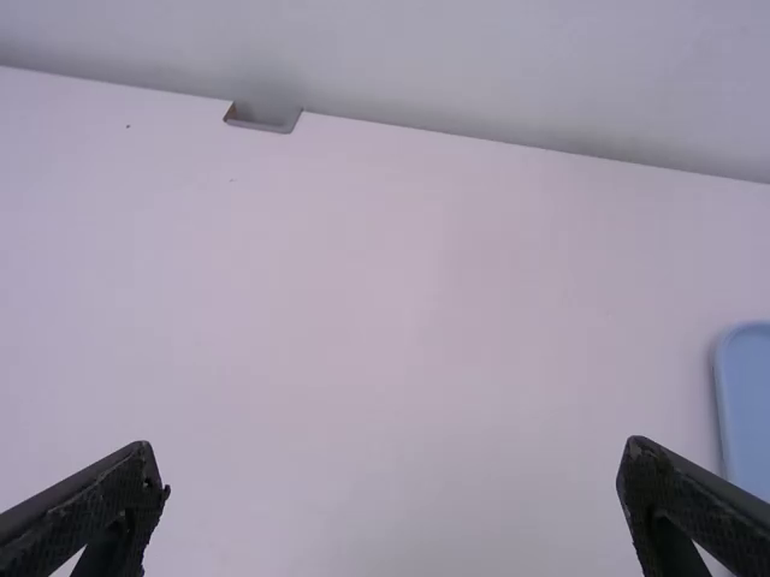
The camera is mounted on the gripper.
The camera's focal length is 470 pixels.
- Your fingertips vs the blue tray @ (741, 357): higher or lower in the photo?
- In the photo, the fingertips appear lower than the blue tray @ (741, 357).
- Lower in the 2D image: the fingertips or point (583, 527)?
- In the 2D image, point (583, 527) appears lower than the fingertips.
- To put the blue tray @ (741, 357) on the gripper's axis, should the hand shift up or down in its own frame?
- The gripper should go down.
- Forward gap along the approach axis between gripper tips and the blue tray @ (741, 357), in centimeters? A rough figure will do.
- Around 17 centimeters forward.
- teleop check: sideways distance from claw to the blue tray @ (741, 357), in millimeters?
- It's 219 millimeters right.
